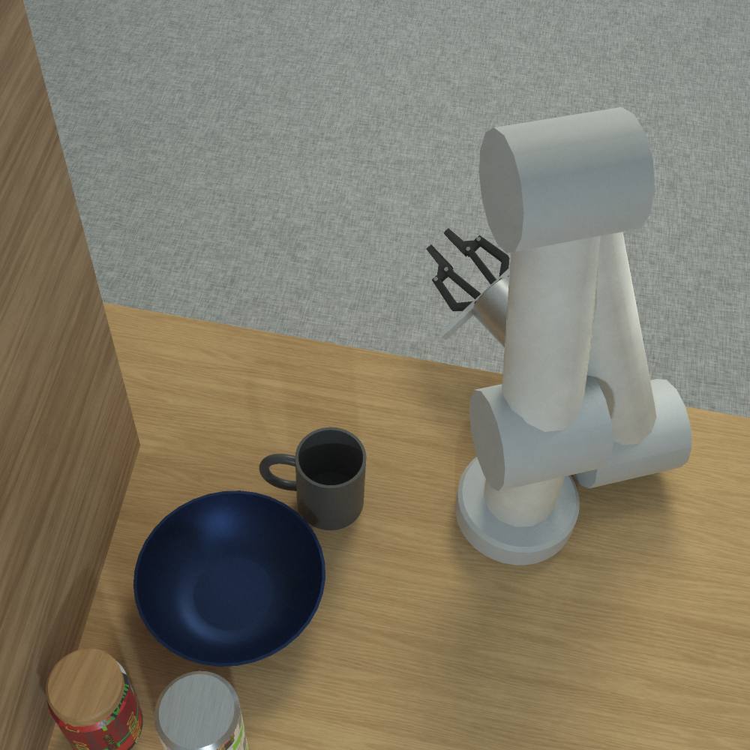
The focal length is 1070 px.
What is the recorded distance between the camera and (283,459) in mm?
1020

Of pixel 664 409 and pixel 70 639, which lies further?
pixel 664 409

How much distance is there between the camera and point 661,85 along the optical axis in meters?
2.68

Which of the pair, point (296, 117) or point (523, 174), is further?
point (296, 117)

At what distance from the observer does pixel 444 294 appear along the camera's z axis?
44.73 inches

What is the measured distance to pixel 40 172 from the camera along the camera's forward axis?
29.25 inches

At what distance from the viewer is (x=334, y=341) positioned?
7.136 ft

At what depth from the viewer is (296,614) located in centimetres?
98.5

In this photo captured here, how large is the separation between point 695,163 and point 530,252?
1.88m

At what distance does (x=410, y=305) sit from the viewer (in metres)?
2.24

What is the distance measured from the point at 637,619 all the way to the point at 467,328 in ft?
4.05

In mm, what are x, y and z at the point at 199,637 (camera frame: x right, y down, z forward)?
(-160, 240, 980)

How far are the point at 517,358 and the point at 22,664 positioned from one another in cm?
45.9

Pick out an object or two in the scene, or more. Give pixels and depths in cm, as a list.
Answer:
- mug [326, 467]: 108.5 cm

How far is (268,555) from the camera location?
3.393ft

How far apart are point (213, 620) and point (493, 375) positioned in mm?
404

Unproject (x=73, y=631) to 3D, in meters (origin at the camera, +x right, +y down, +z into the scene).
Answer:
(-0.269, 0.230, 0.960)

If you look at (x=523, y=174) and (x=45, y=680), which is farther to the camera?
(x=45, y=680)
